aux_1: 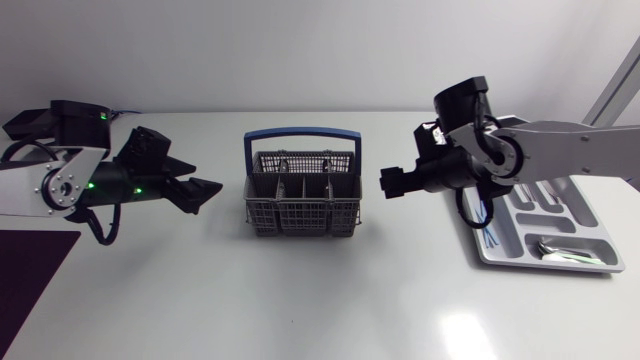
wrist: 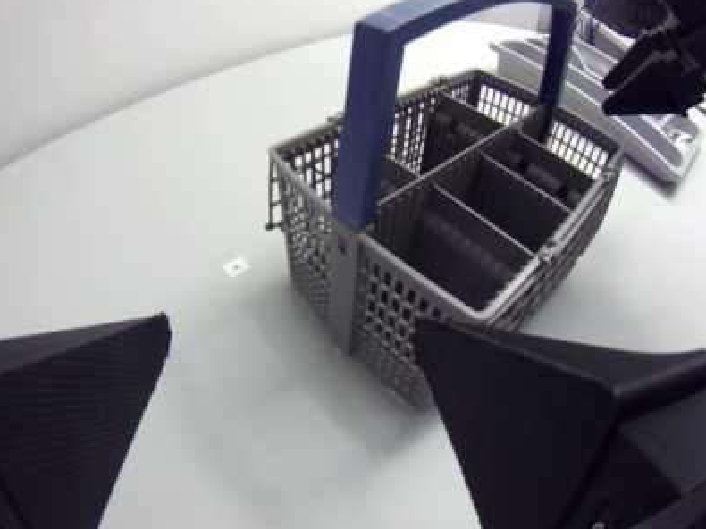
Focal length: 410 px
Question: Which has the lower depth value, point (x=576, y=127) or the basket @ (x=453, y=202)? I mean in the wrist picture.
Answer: basket @ (x=453, y=202)

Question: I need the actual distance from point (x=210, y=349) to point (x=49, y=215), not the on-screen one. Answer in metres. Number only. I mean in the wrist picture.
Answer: 0.257

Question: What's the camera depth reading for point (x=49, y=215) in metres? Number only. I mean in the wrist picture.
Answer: 0.338

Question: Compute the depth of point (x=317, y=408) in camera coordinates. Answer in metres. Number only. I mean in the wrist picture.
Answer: 0.242

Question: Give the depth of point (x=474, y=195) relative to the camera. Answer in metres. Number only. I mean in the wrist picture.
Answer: 0.259

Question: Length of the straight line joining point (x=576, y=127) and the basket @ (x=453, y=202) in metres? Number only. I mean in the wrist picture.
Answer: 0.154

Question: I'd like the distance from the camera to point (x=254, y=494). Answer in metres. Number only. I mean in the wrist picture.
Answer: 0.203

